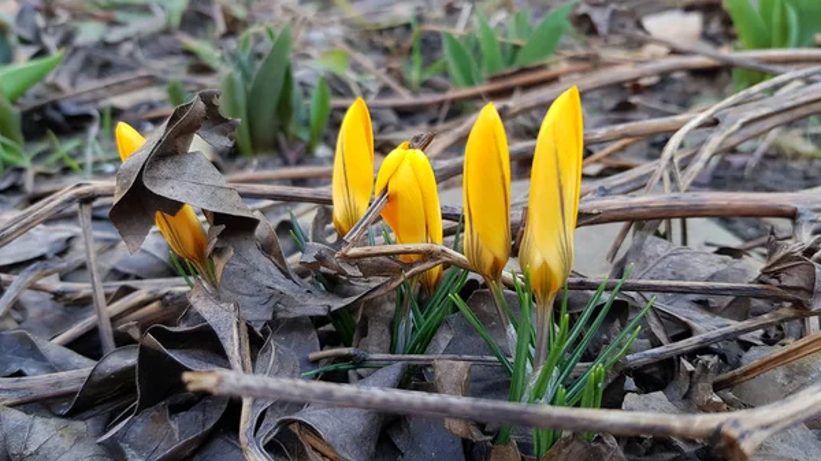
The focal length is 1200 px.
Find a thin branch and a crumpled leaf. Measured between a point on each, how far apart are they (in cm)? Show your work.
Thin branch: pixel (579, 281), depth ≈ 25.9 cm
Crumpled leaf: pixel (175, 171), depth ≈ 24.7 cm
Difference in the image plane ≈ 8.8 cm
Depth difference = 25.9 - 24.7 = 1.2 cm
Total distance = √(difference in the image plane² + depth difference²) = √(8.8² + 1.2²) = 8.9 cm
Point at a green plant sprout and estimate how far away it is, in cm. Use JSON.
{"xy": [558, 356], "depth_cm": 21.4}
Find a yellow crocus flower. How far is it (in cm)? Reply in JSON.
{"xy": [552, 207], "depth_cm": 21.1}
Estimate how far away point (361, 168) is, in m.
0.248
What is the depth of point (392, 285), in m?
0.245
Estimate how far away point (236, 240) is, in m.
0.260
